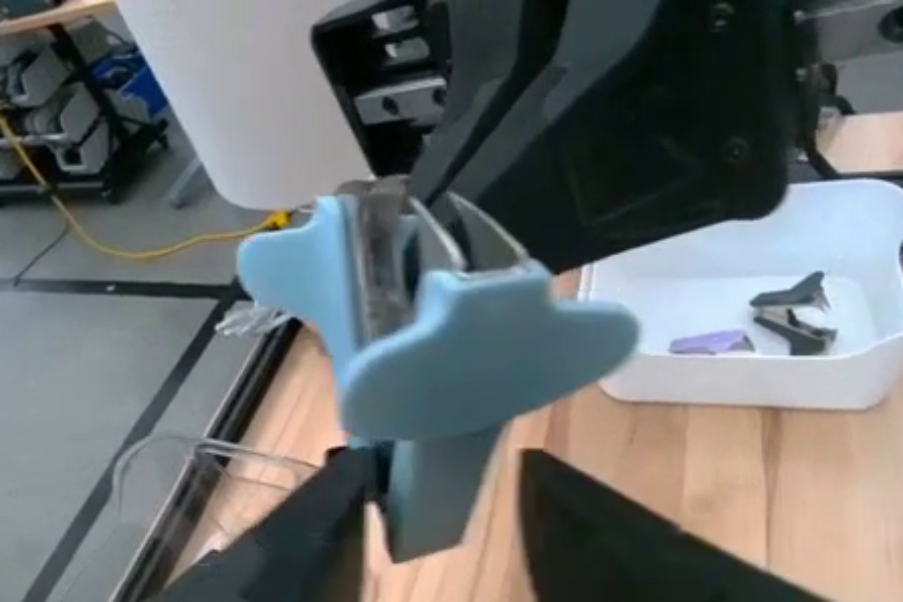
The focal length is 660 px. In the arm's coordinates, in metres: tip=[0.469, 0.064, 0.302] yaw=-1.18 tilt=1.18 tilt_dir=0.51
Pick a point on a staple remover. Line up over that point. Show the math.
Staple remover: pixel (413, 334)
Going straight down, the gripper lands at: (447, 484)
Gap right in the picture: about 0.004 m
Gap up in the picture: about -0.008 m (measured in the arm's xy plane; from this camera angle, the point appears above the landing spot)
Picture right, in the arm's axes = (cos(yaw), sin(yaw)) = (cos(-1.18), sin(-1.18)) = (0.381, -0.925)
Picture up, in the arm's axes = (-sin(yaw), cos(yaw)) = (0.925, 0.381)
Move = gap right * picture right + gap up * picture up = 0.004 * (0.381, -0.925) + (-0.008) * (0.925, 0.381) = (-0.006, -0.007) m
Goal = tip + move = (0.469, 0.064) + (-0.006, -0.007) = (0.463, 0.057) m
Length of the move = sqrt((-0.006)^2 + (-0.007)^2) = 0.009 m
Lined up before the move (within 0.02 m)? 0.009 < 0.02, so yes
